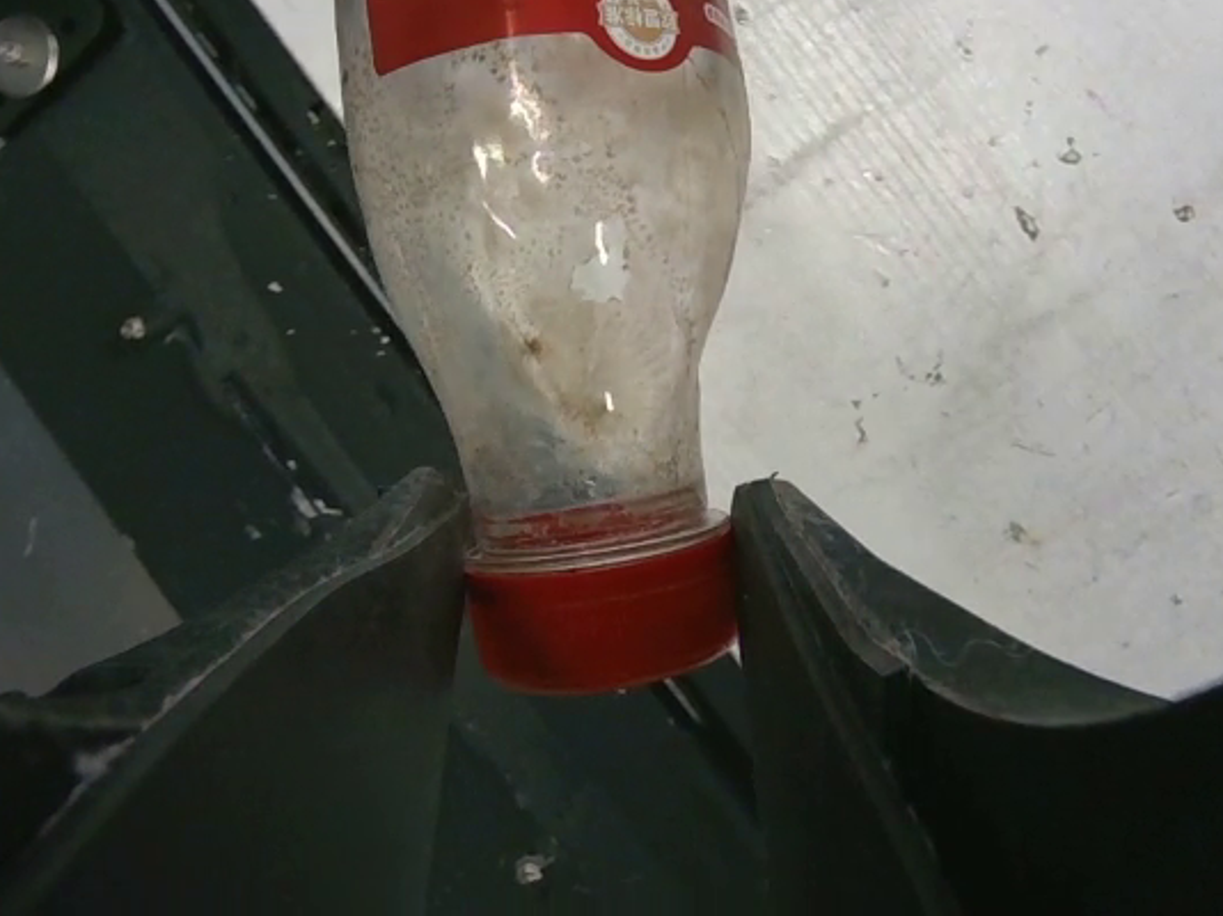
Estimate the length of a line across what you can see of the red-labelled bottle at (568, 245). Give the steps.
Actual span ~ 5.0 cm
Edge pixels: (378, 260), (737, 232)
Span in the image = sqrt((737 - 378)**2 + (260 - 232)**2) = 360 px
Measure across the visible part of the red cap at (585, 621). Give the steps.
Actual span ~ 3.5 cm
Edge pixels: (478, 643), (734, 592)
Span in the image = sqrt((734 - 478)**2 + (643 - 592)**2) = 261 px
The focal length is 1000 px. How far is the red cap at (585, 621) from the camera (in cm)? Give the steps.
Distance from the camera = focal length * actual span / span in the image = 1000 * 3.5 / 261 = 13.4 cm
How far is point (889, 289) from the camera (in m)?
0.312
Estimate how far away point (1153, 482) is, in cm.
30.0
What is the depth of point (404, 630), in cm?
10.4
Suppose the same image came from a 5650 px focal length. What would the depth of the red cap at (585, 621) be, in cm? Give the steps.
Distance from the camera = focal length * actual span / span in the image = 5650 * 3.5 / 261 = 75.8 cm
